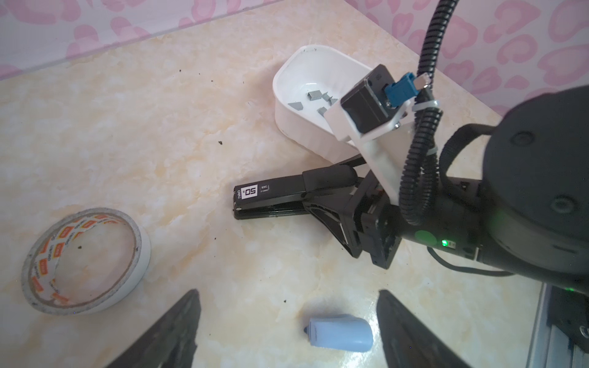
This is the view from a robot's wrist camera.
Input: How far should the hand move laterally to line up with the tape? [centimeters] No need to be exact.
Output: left: 21 centimetres
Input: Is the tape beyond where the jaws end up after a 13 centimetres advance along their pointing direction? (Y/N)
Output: N
